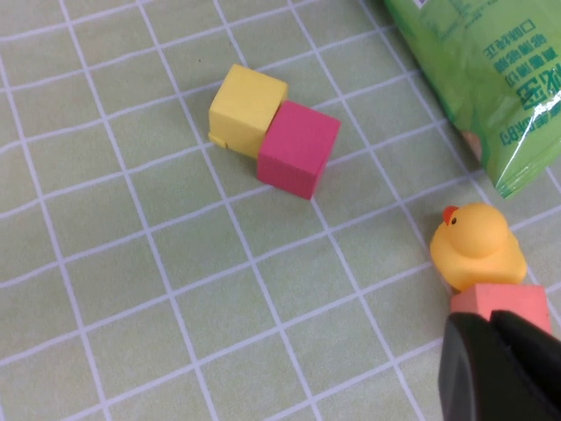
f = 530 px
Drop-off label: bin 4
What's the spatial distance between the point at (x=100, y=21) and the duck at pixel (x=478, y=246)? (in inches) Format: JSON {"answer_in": 11.4}
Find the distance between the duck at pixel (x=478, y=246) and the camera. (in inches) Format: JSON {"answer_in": 11.0}
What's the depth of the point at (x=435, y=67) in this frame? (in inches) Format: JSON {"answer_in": 13.4}
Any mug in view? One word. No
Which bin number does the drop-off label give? The label says bin 4.
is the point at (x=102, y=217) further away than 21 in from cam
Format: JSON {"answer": false}
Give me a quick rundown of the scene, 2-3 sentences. A gray-green surface with a grid of pale lines holds a yellow block and a dark pink block side by side. On the right there's a yellow toy duck next to a salmon-colored block, with a green packet above them. Dark gripper fingers show at the bottom right, by the salmon block.
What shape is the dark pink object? Roughly a cube
